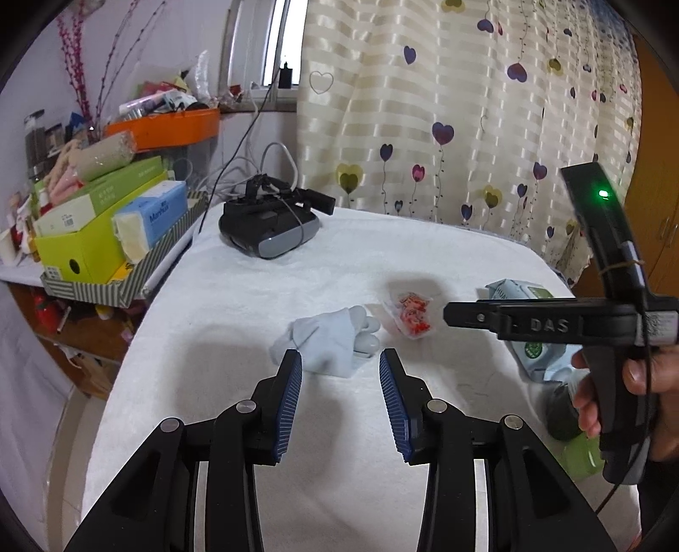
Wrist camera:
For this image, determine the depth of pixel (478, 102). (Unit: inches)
18.5
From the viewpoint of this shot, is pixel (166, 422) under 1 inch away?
no
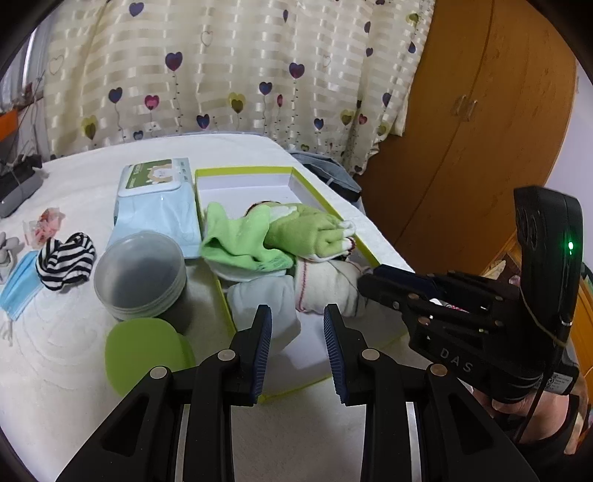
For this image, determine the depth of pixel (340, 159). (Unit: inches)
39.5
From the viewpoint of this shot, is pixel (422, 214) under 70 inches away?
yes
